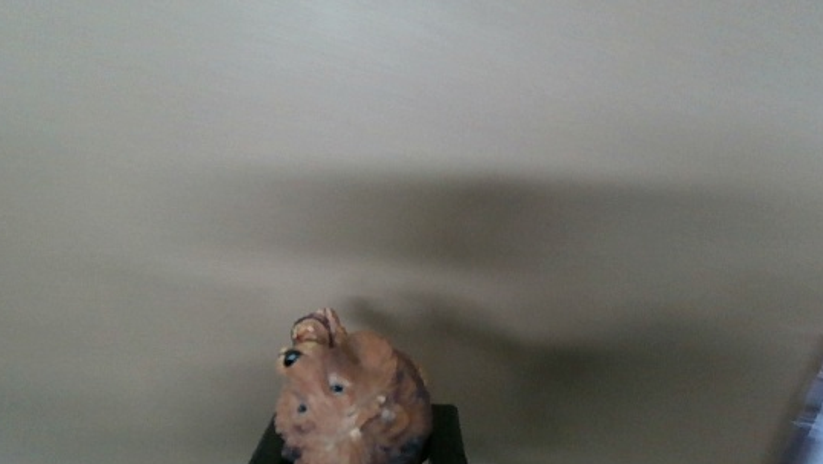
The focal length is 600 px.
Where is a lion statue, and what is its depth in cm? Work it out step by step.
Pixel: (351, 414)
Endpoints: (282, 441), (427, 441)
Apparent span = 427 - 282 = 145 px
Actual span ≈ 3.1 cm
Depth = focal length × actual span / apparent span = 600 × 3.1 / 145 = 12.8 cm
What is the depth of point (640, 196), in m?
0.205
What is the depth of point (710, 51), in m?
0.195
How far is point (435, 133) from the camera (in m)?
0.203
